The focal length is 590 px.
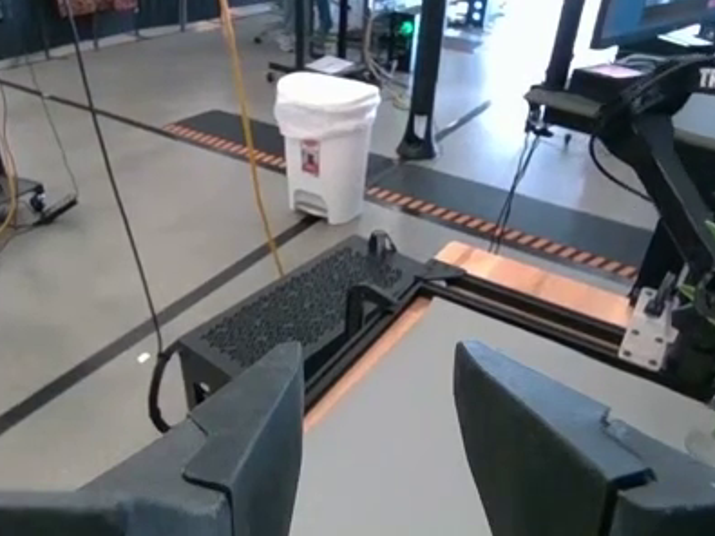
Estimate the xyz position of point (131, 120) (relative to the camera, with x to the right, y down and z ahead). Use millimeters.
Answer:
(-1463, -954, 3729)

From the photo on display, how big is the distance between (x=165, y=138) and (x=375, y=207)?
148.3 cm

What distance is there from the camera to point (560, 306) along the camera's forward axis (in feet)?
2.818

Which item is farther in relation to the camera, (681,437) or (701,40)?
(701,40)

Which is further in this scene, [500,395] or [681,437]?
[681,437]

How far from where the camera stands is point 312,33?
14.983 ft

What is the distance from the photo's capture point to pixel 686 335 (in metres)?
0.709

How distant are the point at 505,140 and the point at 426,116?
61.6 centimetres

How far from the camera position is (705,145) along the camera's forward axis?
111.9 cm

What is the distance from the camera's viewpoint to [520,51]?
525.8cm

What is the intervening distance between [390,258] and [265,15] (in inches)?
206.98

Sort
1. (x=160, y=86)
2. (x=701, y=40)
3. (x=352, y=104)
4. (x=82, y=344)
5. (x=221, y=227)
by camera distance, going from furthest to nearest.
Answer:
(x=160, y=86), (x=221, y=227), (x=352, y=104), (x=82, y=344), (x=701, y=40)

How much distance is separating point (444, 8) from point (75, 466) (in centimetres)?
277.7

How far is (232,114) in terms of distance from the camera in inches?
153.61

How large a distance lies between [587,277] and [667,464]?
256.8 cm

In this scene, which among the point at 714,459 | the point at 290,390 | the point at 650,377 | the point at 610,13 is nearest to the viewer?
the point at 290,390

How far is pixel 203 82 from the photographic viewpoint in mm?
4454

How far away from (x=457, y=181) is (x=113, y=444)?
222.6cm

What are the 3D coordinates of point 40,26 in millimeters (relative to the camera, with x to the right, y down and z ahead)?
(-2620, -2000, 4720)

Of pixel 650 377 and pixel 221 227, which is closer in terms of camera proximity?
pixel 650 377

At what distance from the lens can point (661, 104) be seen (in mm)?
707

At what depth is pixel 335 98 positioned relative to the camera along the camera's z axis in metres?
2.429

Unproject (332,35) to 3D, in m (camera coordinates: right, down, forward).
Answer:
(-0.207, -1.863, 4.719)
